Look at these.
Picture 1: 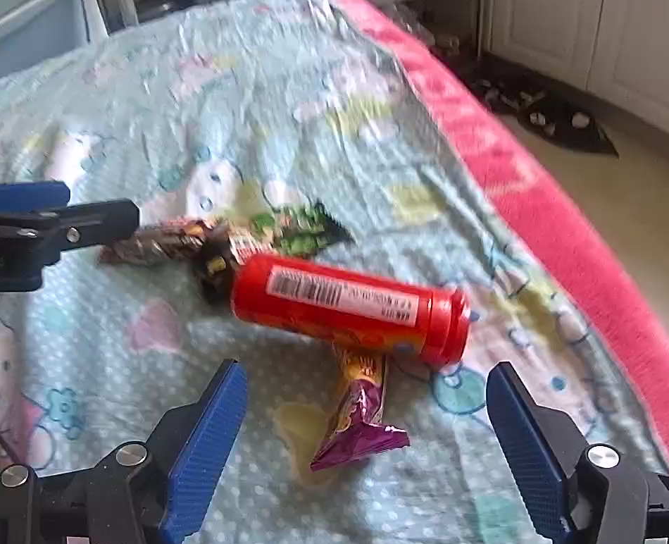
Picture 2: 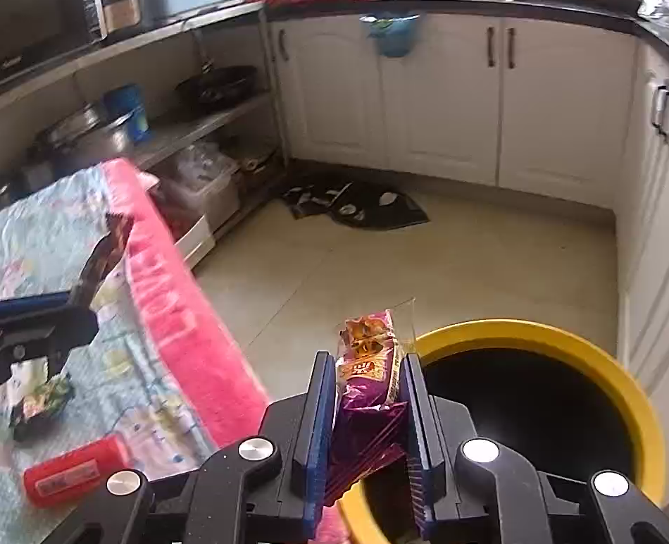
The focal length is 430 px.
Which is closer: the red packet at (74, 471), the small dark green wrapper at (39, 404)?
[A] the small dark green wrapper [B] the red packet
B
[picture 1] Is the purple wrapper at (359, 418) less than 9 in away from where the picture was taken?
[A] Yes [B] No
A
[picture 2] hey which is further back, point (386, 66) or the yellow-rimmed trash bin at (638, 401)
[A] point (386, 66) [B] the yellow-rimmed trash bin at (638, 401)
A
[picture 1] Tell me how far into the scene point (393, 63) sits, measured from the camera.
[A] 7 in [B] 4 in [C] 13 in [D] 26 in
C
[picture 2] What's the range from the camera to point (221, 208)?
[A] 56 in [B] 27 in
A
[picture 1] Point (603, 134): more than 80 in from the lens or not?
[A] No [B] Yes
A
